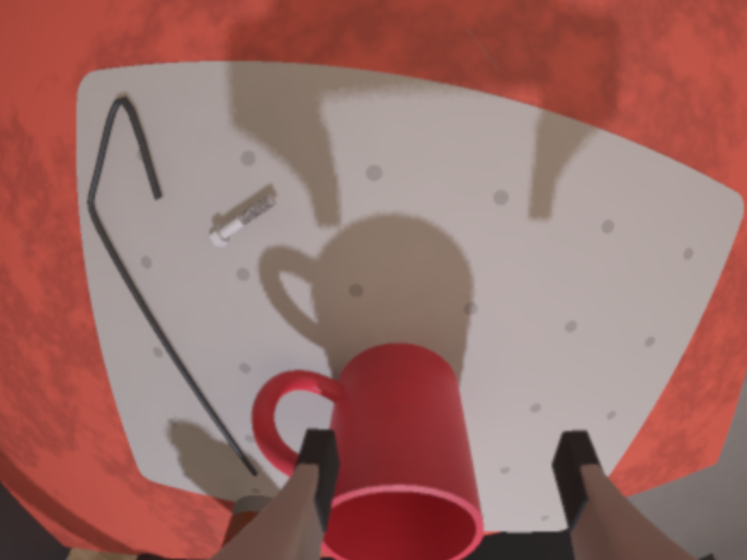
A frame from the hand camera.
Operator: left/right distance from the fingertips to the bolt
A rough figure will do.
Robot: Left by 91 mm.
Operator: how should the end effector move to reach point (206,188), relative to itself
A rough figure will do.
Robot: Left by 109 mm / up by 73 mm / forward by 80 mm.
Operator: The mug — left of the gripper or not? Write 1 for yes and 0 for no.
Robot: 1
Operator: From the wrist cam's point of view, where is point (642,114) relative to the gripper's aim, horizontally and vertically? A rough figure will do.
Robot: Right by 92 mm / up by 111 mm.
